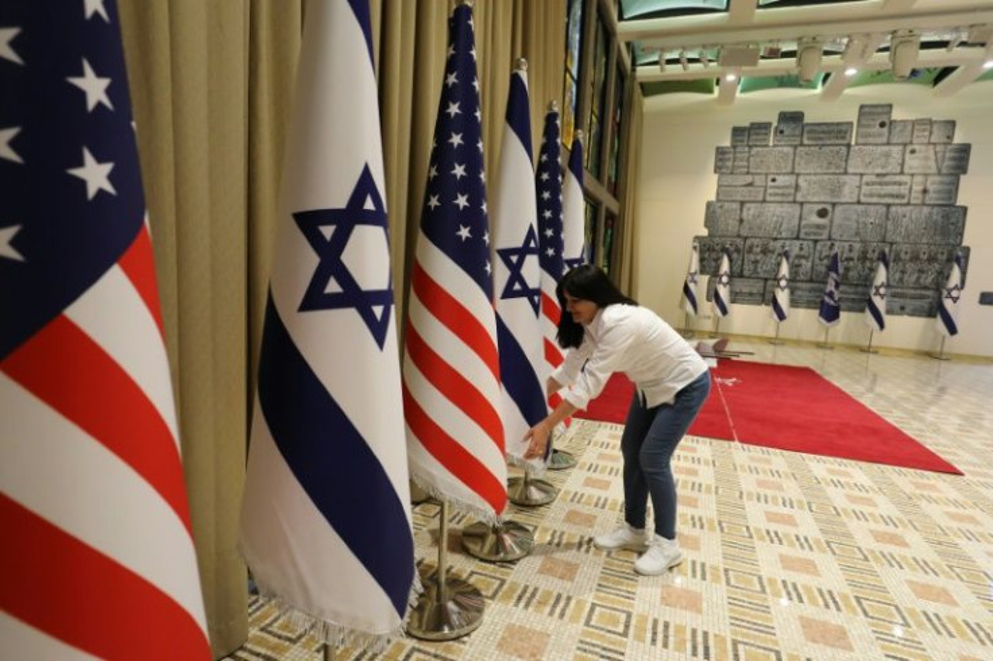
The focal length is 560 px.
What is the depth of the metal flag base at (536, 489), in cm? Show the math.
Opposite edges: (509, 490), (557, 490)
Real size ≈ 25.9 cm
Size in pixels = 557 - 509 = 48 px
Distance = focal length * real size / size in pixels = 560 * 25.9 / 48 = 302.2 cm
